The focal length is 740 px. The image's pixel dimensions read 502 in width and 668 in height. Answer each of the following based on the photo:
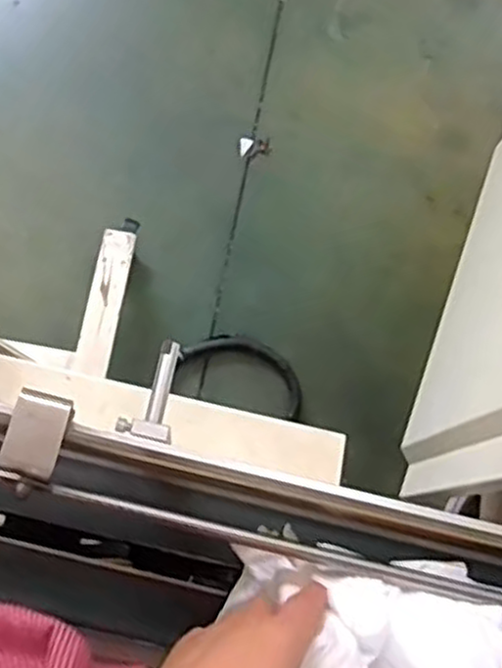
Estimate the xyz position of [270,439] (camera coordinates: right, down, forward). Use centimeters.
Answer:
(1.5, 8.7, 63.9)

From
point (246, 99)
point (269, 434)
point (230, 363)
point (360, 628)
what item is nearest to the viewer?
point (360, 628)

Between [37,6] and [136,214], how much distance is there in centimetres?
51.6

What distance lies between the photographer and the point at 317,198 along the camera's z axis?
1335 millimetres

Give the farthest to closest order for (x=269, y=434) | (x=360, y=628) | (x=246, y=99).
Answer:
(x=246, y=99), (x=269, y=434), (x=360, y=628)

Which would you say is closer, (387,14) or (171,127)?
(171,127)

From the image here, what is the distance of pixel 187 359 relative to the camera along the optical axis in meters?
1.228

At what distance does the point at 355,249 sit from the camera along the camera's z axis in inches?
50.80

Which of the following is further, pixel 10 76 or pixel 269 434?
pixel 10 76

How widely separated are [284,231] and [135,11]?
1.712 feet

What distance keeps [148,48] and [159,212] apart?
33.6cm

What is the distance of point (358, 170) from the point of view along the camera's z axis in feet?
4.422

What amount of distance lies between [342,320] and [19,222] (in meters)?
0.567

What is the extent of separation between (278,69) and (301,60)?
0.052 metres

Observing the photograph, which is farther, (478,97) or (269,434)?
(478,97)

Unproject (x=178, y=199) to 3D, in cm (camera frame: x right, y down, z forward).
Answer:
(-12.7, -23.7, 127.5)

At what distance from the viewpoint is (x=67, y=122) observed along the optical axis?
1.256 m

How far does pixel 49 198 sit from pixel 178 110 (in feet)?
0.937

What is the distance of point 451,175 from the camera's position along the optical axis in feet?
4.361

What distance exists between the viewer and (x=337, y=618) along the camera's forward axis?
0.416 m

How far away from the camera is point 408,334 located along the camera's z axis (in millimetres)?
1190

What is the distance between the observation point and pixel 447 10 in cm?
142.8

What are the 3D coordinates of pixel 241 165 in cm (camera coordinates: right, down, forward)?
(-1.8, -30.7, 132.9)
